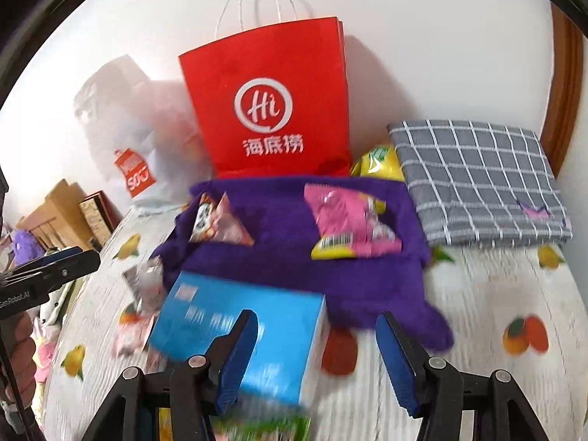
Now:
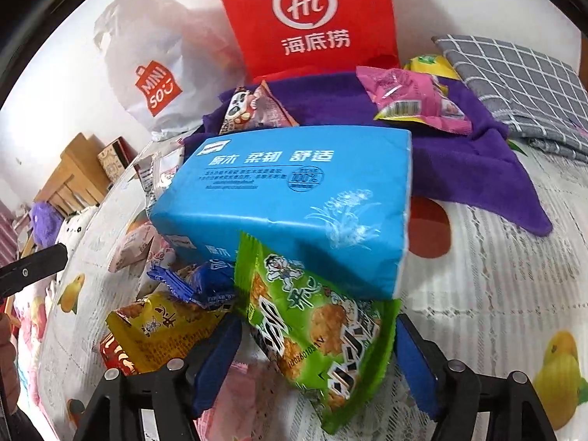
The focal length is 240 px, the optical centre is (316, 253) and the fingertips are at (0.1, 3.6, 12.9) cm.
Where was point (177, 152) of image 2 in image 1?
[157, 269]
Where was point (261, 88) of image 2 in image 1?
[223, 204]
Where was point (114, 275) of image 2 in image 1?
[116, 359]
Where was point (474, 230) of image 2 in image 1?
[376, 353]
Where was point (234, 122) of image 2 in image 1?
[200, 236]
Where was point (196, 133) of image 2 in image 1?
[170, 239]
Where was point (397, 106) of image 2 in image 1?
[331, 240]
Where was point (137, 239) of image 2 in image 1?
[134, 339]
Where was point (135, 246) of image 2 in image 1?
[132, 345]
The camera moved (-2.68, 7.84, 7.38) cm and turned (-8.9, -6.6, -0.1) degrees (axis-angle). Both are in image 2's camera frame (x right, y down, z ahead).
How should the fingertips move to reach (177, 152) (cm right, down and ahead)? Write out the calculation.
Match in image 1: (157, 269)
Lens distortion: too large to triangulate
Depth by eye ≈ 19.0 cm
Right of the camera ≈ -13.5 cm
Down from the camera ≈ -9.8 cm
Offset = (right, down, depth) - fingertips = (-13.5, -9.8, 19.0) - (0.1, 3.6, 12.9) = (-13.6, -13.4, 6.1) cm
Between the fingers? no
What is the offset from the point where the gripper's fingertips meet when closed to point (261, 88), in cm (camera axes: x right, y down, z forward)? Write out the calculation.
Match in image 1: (223, 204)
Lens distortion: too large to triangulate
Depth by eye ≈ 22.5 cm
Right of the camera ≈ -6.3 cm
Down from the camera ≈ -19.1 cm
Offset = (right, down, depth) - fingertips = (-6.3, -19.1, 22.5) - (0.1, 3.6, 12.9) = (-6.4, -22.7, 9.6) cm
Between the fingers? no
